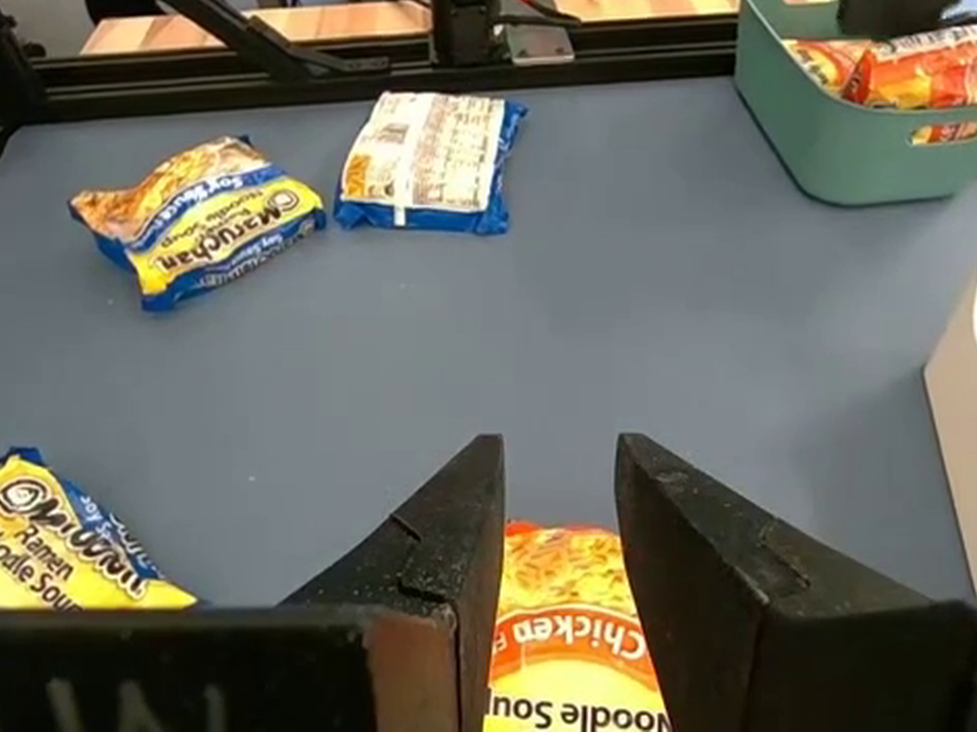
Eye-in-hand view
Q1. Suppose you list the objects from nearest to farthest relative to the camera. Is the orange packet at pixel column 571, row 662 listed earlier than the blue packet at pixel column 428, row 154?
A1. Yes

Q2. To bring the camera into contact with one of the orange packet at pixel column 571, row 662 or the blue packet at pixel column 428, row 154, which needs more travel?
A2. The blue packet

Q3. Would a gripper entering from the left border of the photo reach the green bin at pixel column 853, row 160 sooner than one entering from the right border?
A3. No

